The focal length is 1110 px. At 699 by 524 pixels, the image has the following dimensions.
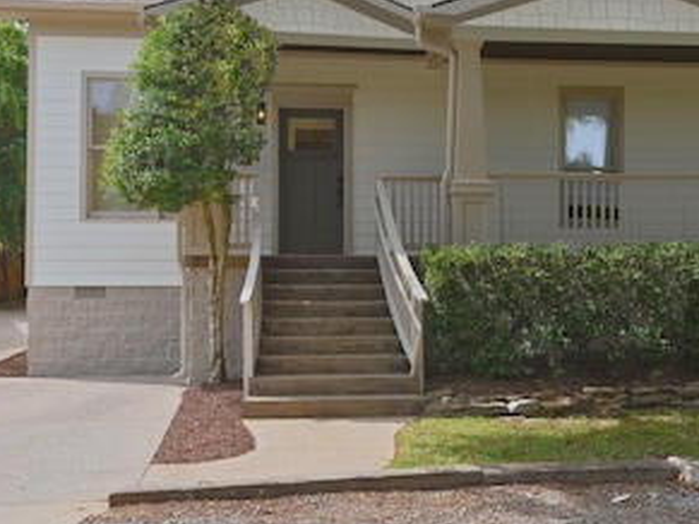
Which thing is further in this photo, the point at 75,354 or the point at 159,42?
the point at 75,354

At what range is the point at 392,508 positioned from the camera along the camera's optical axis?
6385mm

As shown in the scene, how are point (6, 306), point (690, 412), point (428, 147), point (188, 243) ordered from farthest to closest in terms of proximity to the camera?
point (6, 306) > point (428, 147) > point (188, 243) > point (690, 412)

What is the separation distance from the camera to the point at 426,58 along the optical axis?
45.0 feet

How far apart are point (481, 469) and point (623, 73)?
27.9ft

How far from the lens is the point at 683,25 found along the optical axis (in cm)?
1153

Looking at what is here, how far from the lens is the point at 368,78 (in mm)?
13875

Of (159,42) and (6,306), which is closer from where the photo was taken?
(159,42)

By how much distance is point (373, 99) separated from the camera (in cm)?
1393

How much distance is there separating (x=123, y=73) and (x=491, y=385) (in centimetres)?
609

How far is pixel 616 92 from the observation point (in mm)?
14248

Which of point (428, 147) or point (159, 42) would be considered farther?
point (428, 147)

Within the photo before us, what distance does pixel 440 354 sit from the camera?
418 inches

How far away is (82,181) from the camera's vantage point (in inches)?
524

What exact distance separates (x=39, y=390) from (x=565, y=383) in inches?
217

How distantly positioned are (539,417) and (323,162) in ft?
18.5

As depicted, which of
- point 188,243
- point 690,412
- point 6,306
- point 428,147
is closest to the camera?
point 690,412

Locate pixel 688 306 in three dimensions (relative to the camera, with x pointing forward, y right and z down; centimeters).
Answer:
(1051, 321, 42)

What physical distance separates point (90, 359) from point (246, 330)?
3836 millimetres

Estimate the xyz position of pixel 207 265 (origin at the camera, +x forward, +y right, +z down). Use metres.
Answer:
(11.89, -1.49, 0.03)

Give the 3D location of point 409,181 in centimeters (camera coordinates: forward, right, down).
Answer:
(1288, 70, -94)

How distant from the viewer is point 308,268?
12411mm

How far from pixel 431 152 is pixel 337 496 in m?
7.86
